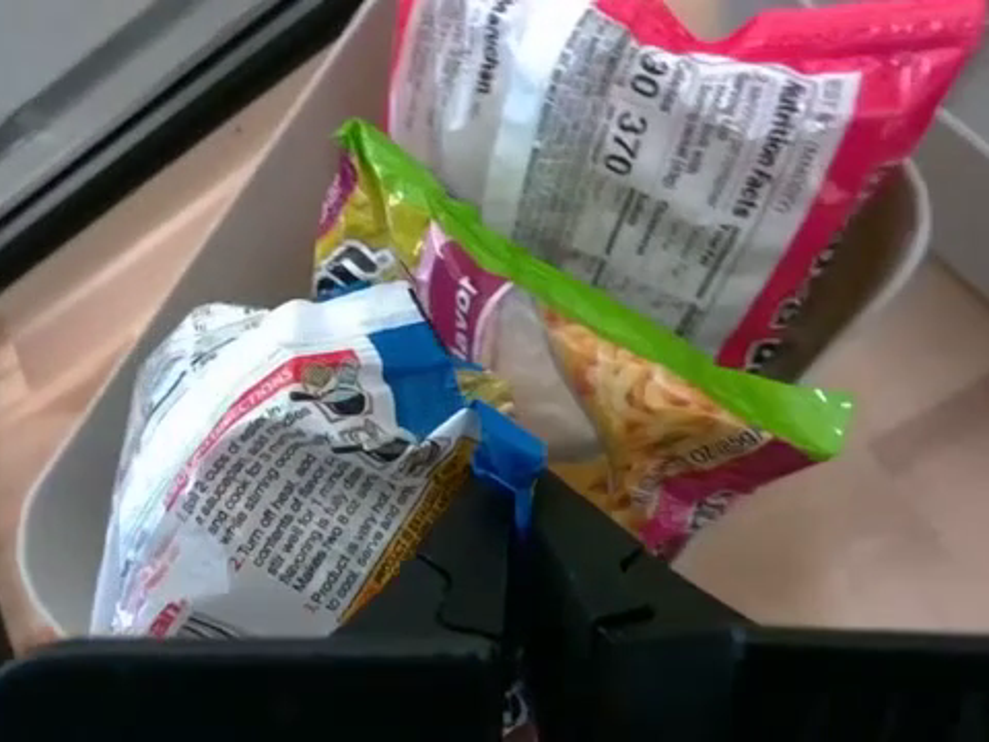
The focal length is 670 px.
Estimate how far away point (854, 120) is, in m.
0.116
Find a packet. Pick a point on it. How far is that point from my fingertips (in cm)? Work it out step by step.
Where the fingertips would meet: pixel (500, 494), depth ≈ 11.0 cm
Packet: pixel (672, 431), depth ≈ 10.8 cm
Ahead = object depth - fingertip depth = 10.8 - 11.0 = -0.2 cm
Right of the fingertips ≈ 2.8 cm
Down from the fingertips ≈ -1.0 cm
Straight-line distance = sqrt(ahead^2 + right^2 + down^2) = sqrt((-0.2)^2 + 2.8^2 + (-1.0)^2) = 3.0 cm
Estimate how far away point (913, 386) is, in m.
0.191
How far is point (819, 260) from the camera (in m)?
0.132
